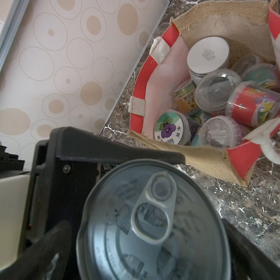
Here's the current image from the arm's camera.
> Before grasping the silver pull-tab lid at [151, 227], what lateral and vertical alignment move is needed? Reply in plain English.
4 millimetres right and 18 millimetres up to line up with the silver pull-tab lid at [151, 227].
